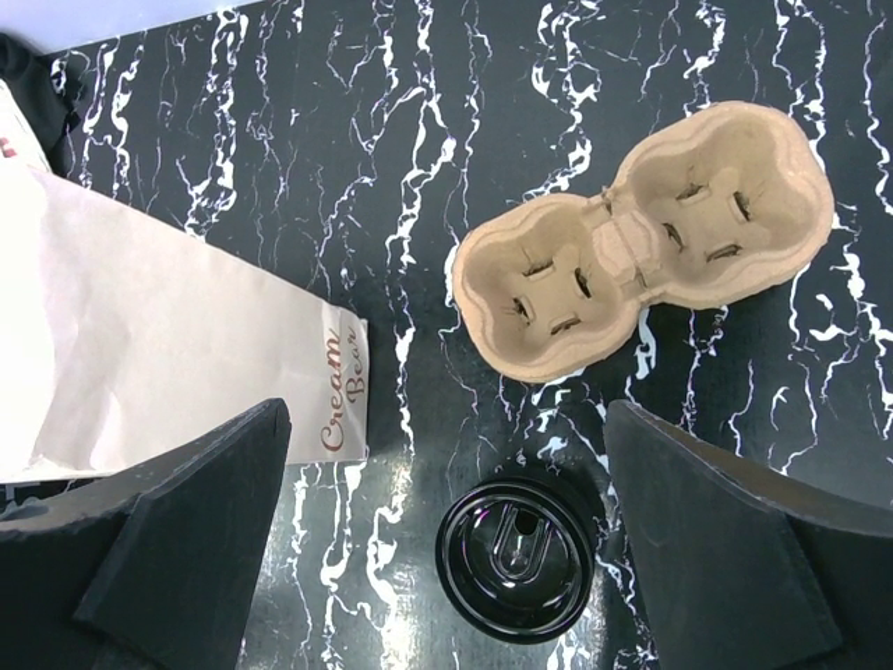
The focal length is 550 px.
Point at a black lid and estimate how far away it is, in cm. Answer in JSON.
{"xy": [516, 566], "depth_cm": 31.5}
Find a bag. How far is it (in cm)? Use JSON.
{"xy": [141, 335], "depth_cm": 23.5}
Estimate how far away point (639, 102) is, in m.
0.399
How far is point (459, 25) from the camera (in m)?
0.457
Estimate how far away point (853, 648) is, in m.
0.062
